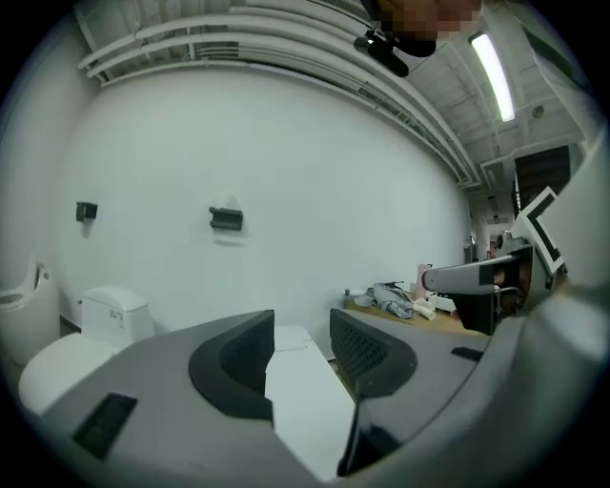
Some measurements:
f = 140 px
closer to viewer the spot at (416,252) vs the spot at (324,203): the spot at (324,203)
closer to viewer the spot at (181,159) vs the spot at (231,118): the spot at (181,159)
closer to viewer the spot at (338,225) vs the spot at (213,170): the spot at (213,170)
the spot at (307,312) depth value: 88.0 cm
